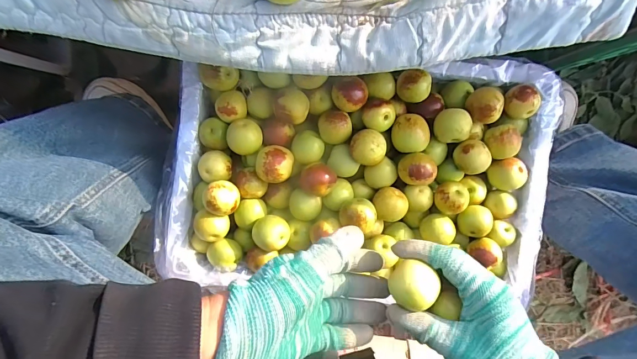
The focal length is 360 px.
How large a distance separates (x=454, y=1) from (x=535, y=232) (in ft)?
0.925

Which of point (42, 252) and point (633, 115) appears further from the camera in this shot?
point (633, 115)

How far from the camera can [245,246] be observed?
1.378ft

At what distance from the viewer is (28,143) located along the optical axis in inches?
13.29

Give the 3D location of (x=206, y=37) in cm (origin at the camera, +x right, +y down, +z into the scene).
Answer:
(-8.6, -10.9, 27.2)

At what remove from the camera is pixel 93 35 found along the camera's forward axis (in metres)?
0.272

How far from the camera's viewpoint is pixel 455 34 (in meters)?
0.267

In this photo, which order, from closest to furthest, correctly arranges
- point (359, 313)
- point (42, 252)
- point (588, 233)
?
point (42, 252) → point (359, 313) → point (588, 233)

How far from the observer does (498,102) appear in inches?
14.77

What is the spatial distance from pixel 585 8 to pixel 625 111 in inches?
19.97

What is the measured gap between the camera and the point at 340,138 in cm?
39.7

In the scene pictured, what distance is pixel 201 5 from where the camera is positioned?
0.856ft

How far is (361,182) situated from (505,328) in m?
0.221

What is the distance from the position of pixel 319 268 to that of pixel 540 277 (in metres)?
0.576

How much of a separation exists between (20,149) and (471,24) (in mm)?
405

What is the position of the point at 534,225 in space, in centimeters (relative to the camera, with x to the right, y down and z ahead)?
(24.6, 5.3, 40.6)

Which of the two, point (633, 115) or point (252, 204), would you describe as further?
point (633, 115)

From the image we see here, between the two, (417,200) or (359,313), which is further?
(417,200)

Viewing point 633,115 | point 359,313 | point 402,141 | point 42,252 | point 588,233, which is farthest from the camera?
point 633,115

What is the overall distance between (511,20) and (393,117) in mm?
150

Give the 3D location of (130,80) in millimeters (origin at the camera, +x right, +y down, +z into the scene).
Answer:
(-318, -168, 602)

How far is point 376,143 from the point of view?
377 millimetres

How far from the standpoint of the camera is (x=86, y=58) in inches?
22.94
